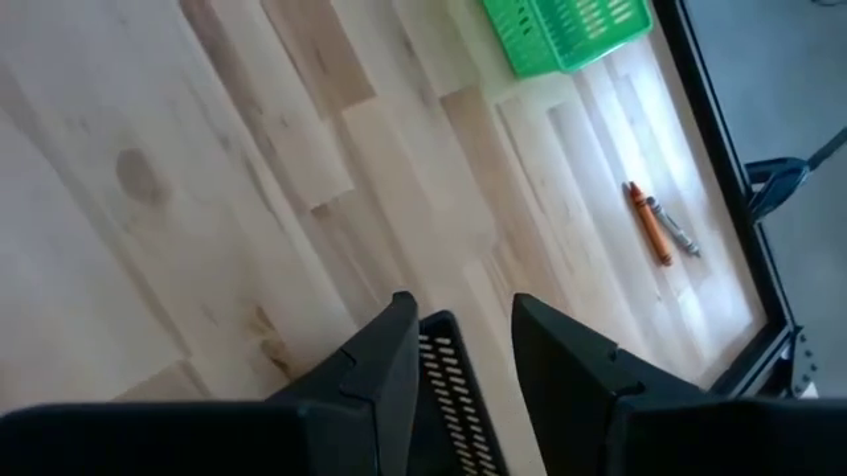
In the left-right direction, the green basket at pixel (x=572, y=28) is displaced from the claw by 4.4 inches to the right.
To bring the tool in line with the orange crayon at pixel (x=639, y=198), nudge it right.
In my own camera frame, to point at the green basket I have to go up.
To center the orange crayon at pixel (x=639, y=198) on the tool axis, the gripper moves 7.2 inches to the right and 2.0 inches down.
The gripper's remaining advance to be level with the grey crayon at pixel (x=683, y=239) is 12.0 inches.
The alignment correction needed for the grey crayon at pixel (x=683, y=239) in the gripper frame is 9.5 inches to the right and 3.8 inches down.
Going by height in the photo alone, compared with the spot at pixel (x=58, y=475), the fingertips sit higher.
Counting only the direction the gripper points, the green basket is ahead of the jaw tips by 12.5 inches.
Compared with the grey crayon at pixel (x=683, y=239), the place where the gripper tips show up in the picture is lower.
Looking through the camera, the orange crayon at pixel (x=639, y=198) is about 15.8 inches away.
